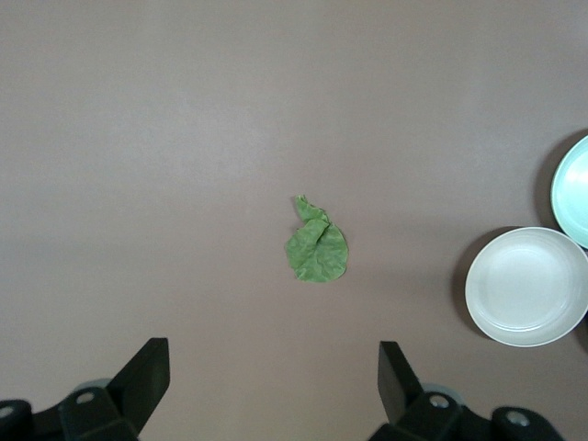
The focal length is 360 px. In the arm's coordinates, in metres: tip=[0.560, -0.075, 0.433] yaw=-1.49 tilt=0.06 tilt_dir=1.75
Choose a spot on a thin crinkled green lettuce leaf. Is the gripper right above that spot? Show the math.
Thin crinkled green lettuce leaf: pixel (317, 252)
Going straight down, the gripper lands at: (306, 238)
Error right in the image ≈ 0.016 m
Error up in the image ≈ -0.025 m
Image right, in the arm's axes = (cos(yaw), sin(yaw)) = (cos(-1.49), sin(-1.49)) = (0.081, -0.997)
Image up, in the arm's axes = (-sin(yaw), cos(yaw)) = (0.997, 0.081)
Move = error right × image right + error up × image up = 0.016 × (0.081, -0.997) + (-0.025) × (0.997, 0.081) = (-0.024, -0.018) m
Goal = tip + move = (0.560, -0.075) + (-0.024, -0.018) = (0.536, -0.093) m
Distance to move = √((-0.024)² + (-0.018)²) = 0.030 m
Lined up (within 0.02 m)? 0.030 ≥ 0.02, so no
